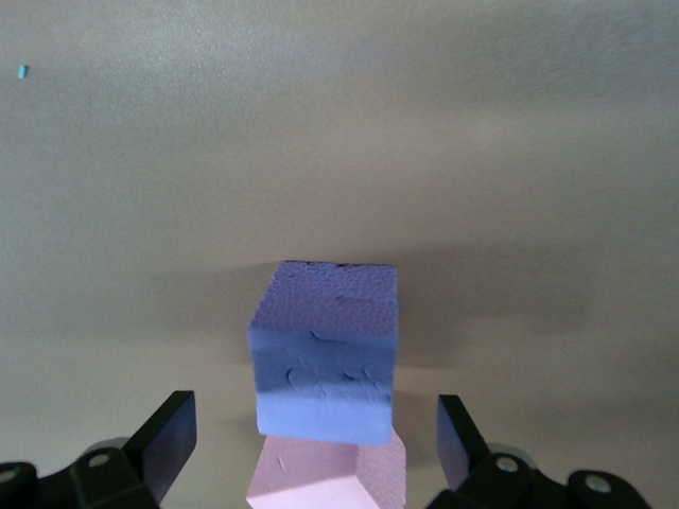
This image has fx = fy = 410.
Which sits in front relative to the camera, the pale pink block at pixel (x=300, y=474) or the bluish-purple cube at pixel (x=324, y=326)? bluish-purple cube
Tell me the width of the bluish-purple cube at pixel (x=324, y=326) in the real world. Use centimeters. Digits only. 5.6
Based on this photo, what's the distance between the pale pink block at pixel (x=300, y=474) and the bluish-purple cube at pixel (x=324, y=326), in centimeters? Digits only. 9.6
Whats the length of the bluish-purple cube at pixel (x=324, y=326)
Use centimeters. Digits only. 8.0
